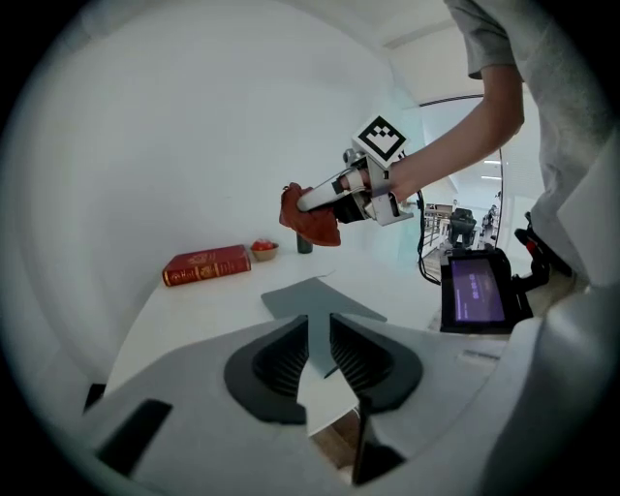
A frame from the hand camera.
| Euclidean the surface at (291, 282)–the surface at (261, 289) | 8.4 cm |
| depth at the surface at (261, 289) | 36.3 cm |
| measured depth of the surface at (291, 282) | 39.9 cm |
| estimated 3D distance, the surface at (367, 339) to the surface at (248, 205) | 61.2 cm |
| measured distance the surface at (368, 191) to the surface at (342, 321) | 18.5 cm |
